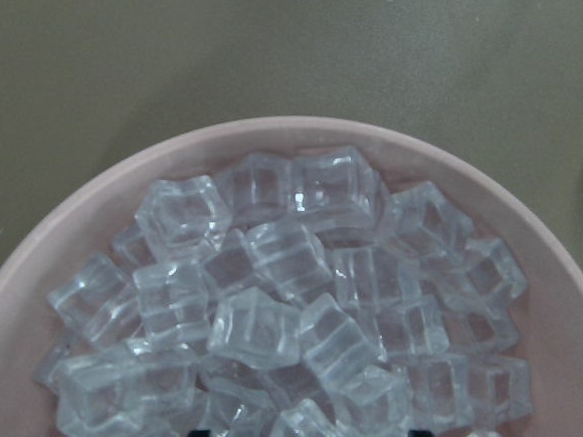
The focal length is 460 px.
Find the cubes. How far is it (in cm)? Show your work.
Pixel: (277, 305)
Edges: (216, 313), (298, 345)
Size in the image = sqrt((298 - 216)**2 + (345 - 313)**2) = 88 px
True size ~ 3.1 cm
Depth = focal length * true size / size in the image = 460 * 3.1 / 88 = 16.2 cm
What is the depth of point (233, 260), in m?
0.16
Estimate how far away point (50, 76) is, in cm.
22.9
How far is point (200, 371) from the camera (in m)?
0.16
